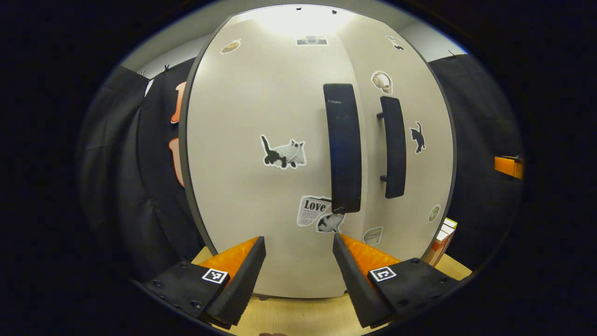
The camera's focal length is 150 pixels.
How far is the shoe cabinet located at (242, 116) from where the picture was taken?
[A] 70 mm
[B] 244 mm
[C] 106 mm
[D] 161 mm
D
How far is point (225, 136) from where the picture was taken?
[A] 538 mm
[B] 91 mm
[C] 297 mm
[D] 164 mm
D
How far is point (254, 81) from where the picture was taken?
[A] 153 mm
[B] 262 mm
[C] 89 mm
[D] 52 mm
A
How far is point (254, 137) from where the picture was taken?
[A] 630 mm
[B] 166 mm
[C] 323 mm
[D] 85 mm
B
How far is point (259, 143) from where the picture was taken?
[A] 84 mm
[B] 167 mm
B
